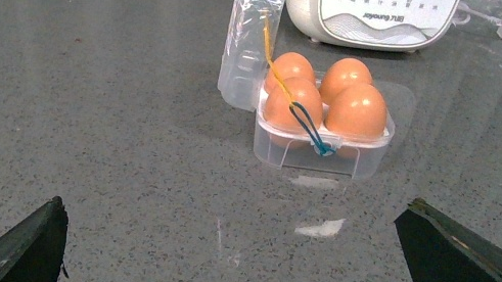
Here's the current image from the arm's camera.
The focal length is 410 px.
From the viewpoint of this photo, the egg at (356, 116) is 28 cm away.
The egg at (356, 116) has a width of 4 cm.
